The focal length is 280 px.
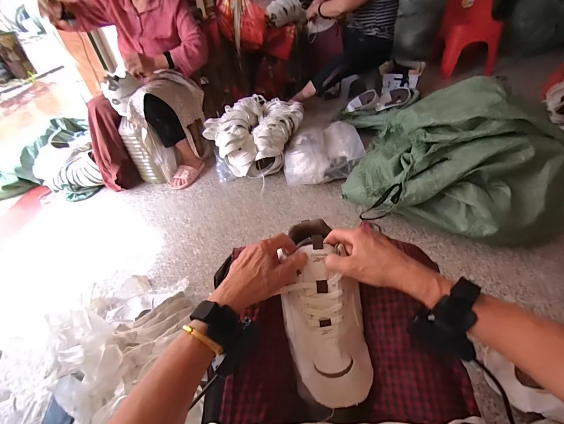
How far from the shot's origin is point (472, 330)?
293 mm

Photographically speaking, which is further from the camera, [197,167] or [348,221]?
[197,167]

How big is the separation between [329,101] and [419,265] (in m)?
1.893

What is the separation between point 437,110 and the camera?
0.917 meters

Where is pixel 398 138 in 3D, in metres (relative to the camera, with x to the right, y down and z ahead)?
(0.466, -0.294, 1.130)

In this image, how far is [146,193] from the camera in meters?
1.378

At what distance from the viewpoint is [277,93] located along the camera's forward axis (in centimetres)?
196.2

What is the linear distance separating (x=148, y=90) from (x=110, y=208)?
0.564 meters

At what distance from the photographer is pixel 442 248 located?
961 mm

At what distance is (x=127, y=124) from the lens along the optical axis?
1.220 m

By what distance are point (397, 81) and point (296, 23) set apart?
2.406 feet

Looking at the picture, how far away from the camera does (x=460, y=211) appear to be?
2.965ft

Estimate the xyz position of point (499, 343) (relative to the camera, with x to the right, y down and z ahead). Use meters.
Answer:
(0.210, 0.127, 0.272)

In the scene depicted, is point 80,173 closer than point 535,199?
No

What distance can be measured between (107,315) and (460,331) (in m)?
0.968

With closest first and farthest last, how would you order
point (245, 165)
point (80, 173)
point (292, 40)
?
point (245, 165) < point (80, 173) < point (292, 40)

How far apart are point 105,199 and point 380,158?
1260 mm

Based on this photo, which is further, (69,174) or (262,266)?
(69,174)

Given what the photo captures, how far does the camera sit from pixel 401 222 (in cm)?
105.7

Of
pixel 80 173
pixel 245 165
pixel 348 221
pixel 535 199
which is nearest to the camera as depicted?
pixel 535 199

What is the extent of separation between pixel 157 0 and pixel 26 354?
4.640 ft

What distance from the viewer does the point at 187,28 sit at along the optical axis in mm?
1247

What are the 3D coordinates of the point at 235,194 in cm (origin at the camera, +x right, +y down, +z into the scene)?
(-21.6, -8.2, 130.5)
